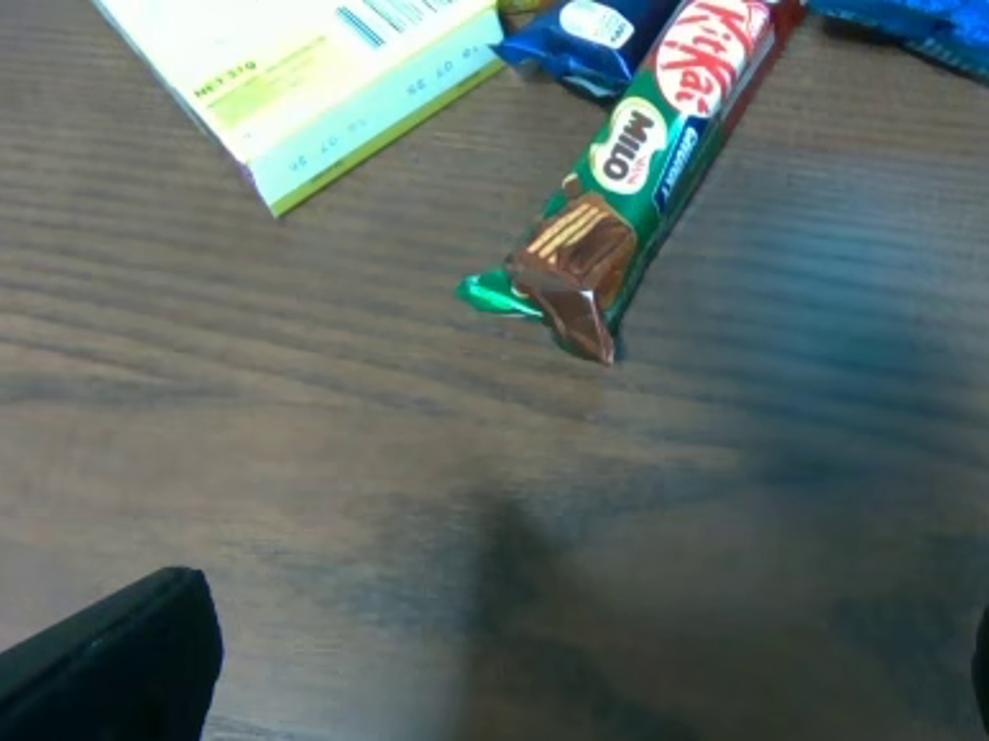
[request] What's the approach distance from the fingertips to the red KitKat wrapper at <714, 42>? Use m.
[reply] 0.148
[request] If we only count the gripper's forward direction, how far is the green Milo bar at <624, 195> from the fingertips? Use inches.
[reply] 4.5
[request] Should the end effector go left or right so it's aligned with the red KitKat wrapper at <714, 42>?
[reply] right
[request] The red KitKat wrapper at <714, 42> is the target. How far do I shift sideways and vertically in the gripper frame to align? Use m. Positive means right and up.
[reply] 0.032, 0.044
